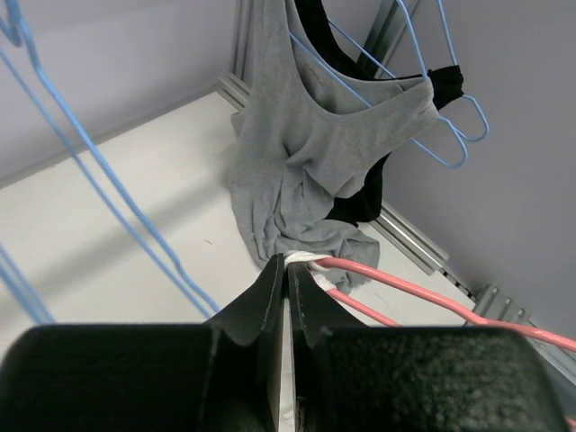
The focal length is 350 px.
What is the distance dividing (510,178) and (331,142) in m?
0.285

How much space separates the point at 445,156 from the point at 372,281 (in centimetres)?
24.9

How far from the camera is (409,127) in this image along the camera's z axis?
39.0 cm

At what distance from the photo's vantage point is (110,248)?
56.0 centimetres

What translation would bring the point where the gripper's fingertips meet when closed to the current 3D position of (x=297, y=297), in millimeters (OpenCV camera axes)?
(4, 3, -54)

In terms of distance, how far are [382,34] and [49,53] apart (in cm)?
48.2

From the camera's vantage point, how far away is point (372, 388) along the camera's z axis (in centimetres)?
3.1

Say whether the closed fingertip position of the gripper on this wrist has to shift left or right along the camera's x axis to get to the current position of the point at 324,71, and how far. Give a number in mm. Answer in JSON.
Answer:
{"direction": "right", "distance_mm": 45}

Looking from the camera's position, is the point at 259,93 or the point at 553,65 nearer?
the point at 553,65

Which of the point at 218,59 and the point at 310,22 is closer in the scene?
the point at 310,22

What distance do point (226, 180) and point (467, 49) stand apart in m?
0.444

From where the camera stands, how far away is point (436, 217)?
0.676 metres

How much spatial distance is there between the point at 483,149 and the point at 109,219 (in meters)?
0.609

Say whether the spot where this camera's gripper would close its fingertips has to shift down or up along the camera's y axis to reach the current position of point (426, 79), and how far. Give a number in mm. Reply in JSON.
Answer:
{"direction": "up", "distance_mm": 159}

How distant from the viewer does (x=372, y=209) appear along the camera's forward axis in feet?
2.140

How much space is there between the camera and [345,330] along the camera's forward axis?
3.4 cm

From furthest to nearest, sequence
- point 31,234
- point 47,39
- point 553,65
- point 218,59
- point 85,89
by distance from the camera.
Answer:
point 218,59
point 85,89
point 31,234
point 47,39
point 553,65

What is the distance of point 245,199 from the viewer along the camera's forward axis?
2.136 ft

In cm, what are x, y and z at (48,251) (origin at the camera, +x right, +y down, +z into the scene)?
(-37.1, 4.6, 53.6)

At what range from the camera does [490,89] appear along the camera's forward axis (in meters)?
0.477

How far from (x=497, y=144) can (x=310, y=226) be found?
1.032ft

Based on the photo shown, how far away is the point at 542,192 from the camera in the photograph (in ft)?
1.701

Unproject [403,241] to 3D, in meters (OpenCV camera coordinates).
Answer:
(0.218, 0.038, 0.676)

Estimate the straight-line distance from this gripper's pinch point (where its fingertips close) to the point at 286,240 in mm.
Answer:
460

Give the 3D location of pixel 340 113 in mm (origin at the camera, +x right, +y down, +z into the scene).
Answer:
(68, -145, 475)

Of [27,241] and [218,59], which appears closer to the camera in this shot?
[27,241]

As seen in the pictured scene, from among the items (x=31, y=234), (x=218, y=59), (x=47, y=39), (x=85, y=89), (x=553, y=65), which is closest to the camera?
(x=553, y=65)
